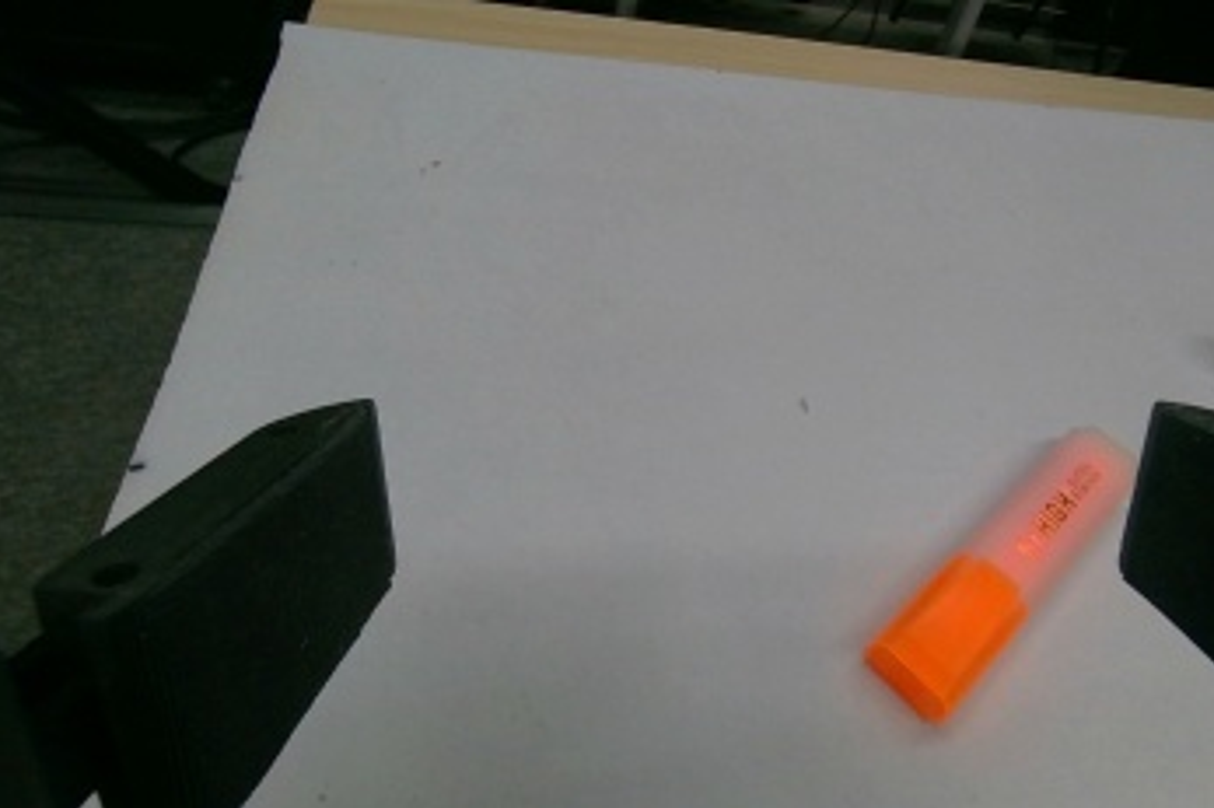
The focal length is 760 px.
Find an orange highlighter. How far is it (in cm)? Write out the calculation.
Position in the image: (935, 648)
Edge pixels: (974, 537), (1038, 596)
Span in the image = sqrt((1038 - 974)^2 + (596 - 537)^2) = 87 px
Actual span: about 2.3 cm
Depth = focal length * actual span / span in the image = 760 * 2.3 / 87 = 20.1 cm
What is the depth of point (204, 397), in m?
0.204
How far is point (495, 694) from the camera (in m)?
0.170
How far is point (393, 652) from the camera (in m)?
0.171
